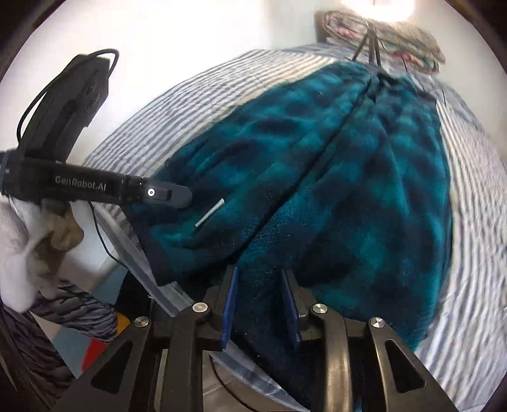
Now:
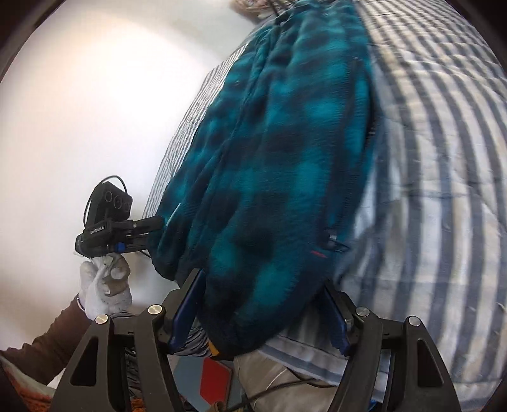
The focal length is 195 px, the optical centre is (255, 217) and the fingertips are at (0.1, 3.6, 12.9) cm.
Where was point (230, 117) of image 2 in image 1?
[304, 124]
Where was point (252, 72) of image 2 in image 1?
[343, 101]
